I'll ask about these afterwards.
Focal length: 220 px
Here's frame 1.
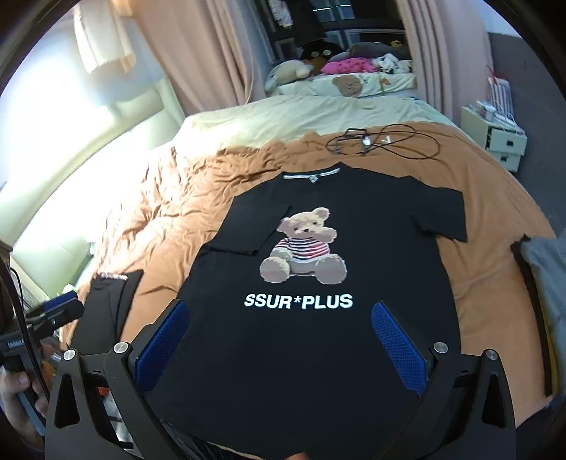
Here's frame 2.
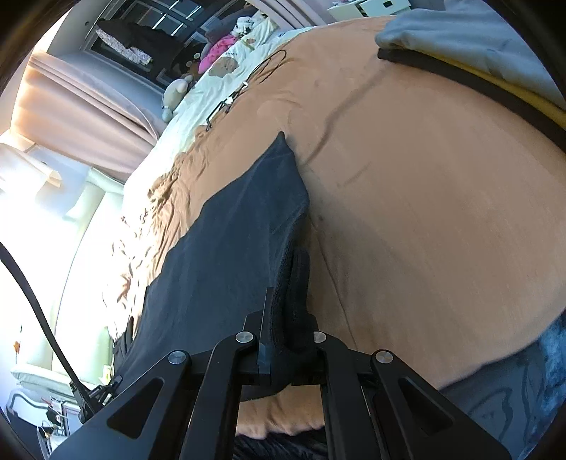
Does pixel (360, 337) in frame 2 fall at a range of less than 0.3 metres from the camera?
yes

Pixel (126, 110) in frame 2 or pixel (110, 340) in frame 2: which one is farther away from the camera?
pixel (126, 110) in frame 2

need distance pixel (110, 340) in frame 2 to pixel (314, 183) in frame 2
1.343 metres

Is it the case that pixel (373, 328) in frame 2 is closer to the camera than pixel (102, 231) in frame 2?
yes

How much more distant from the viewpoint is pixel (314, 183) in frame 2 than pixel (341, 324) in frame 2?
0.106 metres

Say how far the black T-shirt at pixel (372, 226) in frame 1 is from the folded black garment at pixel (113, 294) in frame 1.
0.739 metres

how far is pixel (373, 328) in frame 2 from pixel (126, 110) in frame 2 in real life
1.822 metres

